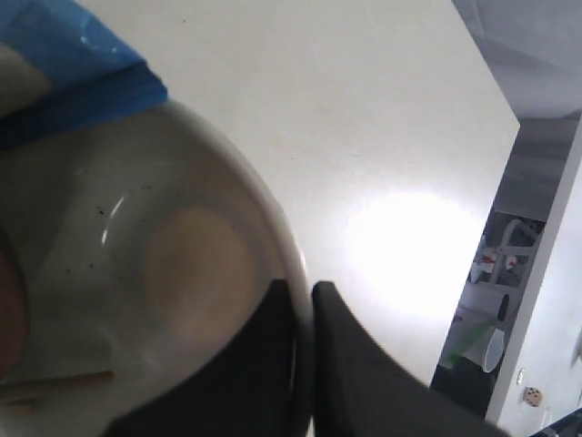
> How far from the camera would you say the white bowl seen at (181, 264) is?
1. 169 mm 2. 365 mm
1.
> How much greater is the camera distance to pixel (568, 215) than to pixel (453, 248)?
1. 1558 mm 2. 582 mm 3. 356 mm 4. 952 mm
3.
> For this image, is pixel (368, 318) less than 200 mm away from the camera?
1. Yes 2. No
2.
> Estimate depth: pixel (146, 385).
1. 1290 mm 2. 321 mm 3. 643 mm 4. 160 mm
4.
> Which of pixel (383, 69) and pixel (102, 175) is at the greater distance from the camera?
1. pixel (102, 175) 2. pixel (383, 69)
2.
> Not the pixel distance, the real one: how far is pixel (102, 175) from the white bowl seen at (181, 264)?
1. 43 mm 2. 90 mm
1.
